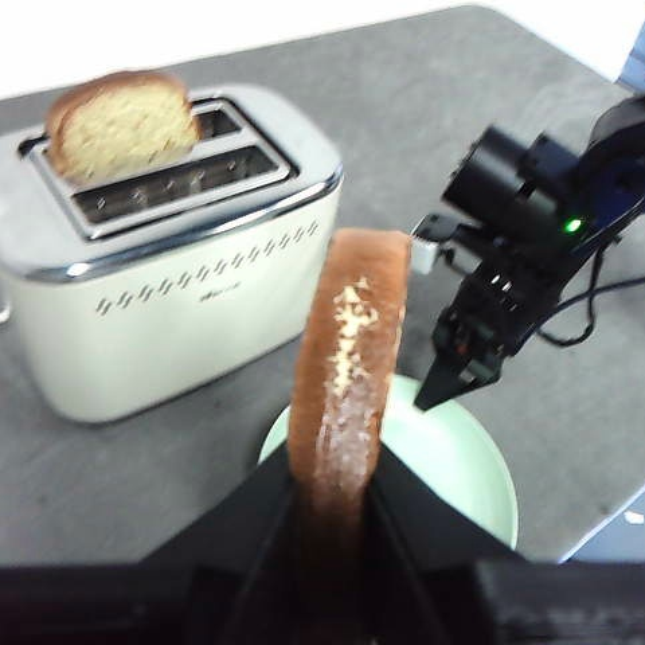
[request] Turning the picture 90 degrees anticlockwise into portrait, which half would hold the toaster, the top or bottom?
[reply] Bottom
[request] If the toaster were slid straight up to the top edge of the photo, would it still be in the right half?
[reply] No
